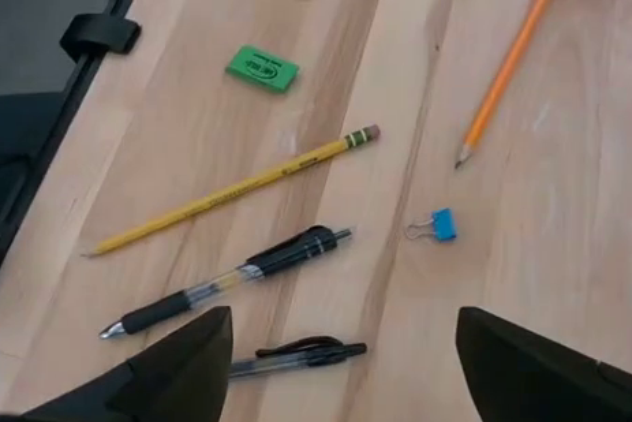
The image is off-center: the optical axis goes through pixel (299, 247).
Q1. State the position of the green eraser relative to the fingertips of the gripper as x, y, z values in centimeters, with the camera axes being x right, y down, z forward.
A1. [-3.3, -13.3, 17.1]

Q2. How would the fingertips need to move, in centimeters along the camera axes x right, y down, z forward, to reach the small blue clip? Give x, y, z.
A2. [6.3, -3.1, 12.1]

